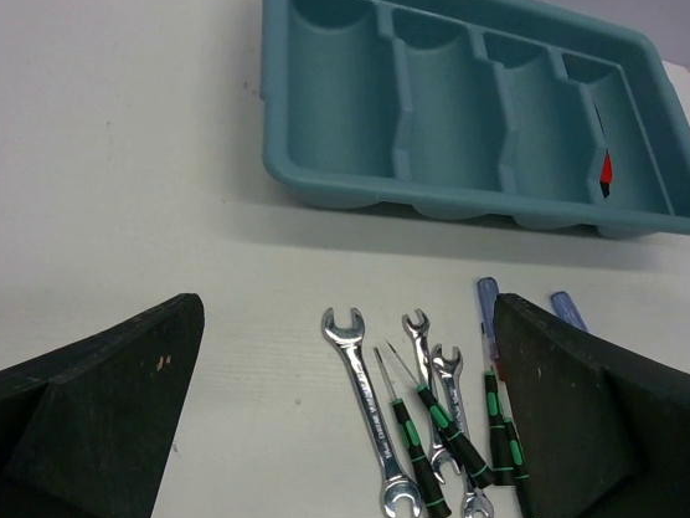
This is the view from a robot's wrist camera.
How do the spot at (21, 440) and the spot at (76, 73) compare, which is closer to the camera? The spot at (21, 440).
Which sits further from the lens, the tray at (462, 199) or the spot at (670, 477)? The tray at (462, 199).
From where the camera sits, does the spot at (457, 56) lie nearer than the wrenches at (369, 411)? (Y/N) N.
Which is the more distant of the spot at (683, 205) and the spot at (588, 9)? The spot at (588, 9).
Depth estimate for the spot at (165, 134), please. 446 mm.
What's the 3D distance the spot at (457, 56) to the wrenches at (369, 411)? 422 mm.
